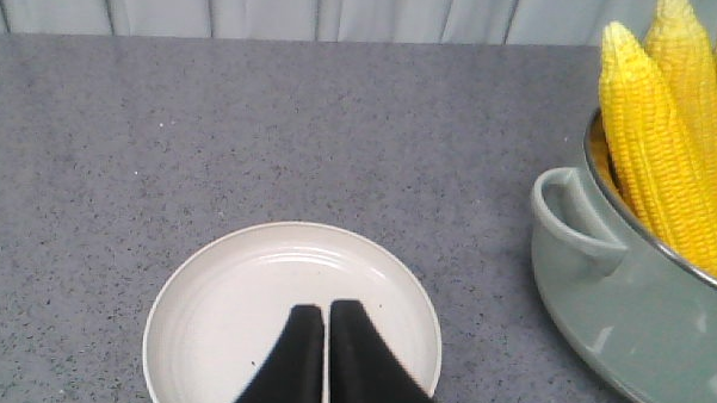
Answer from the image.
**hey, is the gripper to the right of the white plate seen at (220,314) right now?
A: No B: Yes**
B

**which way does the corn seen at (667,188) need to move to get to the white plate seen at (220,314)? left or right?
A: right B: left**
B

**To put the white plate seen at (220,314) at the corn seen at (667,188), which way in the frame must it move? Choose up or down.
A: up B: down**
A

